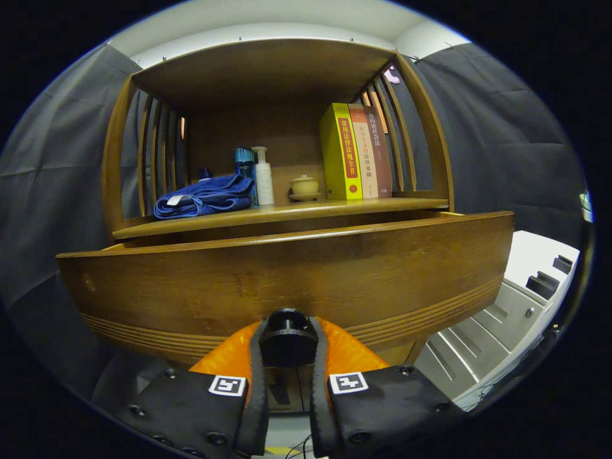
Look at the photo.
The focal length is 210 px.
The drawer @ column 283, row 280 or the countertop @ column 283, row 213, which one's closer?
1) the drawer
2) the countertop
1

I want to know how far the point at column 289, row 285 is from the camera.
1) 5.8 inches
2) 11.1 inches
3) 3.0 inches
1

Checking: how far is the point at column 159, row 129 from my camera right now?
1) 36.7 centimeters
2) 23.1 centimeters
1

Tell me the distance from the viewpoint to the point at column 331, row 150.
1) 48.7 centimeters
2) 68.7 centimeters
1

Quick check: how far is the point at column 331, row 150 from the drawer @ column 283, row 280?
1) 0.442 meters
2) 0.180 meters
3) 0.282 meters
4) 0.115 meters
1

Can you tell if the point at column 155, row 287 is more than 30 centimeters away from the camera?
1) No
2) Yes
1

